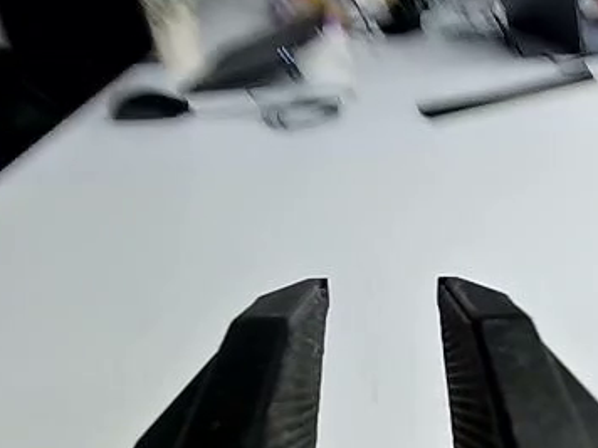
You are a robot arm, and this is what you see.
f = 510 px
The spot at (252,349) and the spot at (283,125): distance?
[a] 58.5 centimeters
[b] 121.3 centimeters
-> [a]
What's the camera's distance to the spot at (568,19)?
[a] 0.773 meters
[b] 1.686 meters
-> [a]
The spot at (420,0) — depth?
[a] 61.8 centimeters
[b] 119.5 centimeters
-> [b]
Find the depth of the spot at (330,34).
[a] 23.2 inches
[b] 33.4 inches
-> [b]
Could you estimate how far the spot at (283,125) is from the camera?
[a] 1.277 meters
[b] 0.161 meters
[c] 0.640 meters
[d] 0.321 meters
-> [c]
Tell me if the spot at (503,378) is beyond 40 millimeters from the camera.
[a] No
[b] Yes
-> [b]
